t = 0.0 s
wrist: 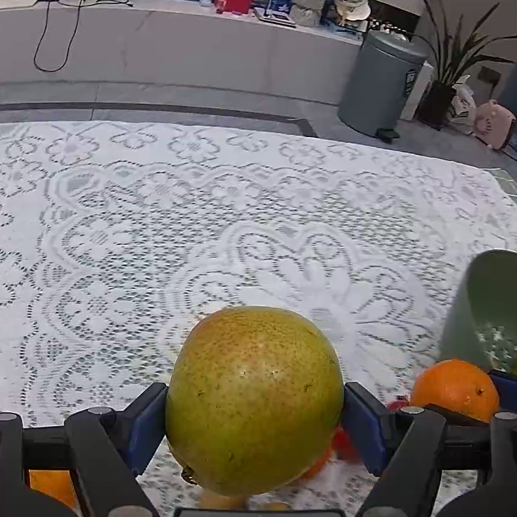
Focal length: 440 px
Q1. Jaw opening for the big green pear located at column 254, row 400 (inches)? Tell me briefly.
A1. About 2.3 inches across.

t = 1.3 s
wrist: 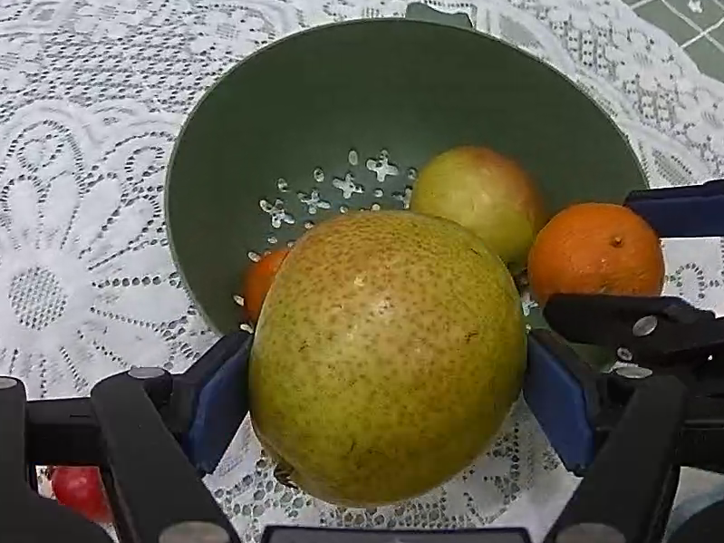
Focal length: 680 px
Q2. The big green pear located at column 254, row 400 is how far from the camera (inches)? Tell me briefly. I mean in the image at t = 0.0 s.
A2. The depth is 4.7 inches.

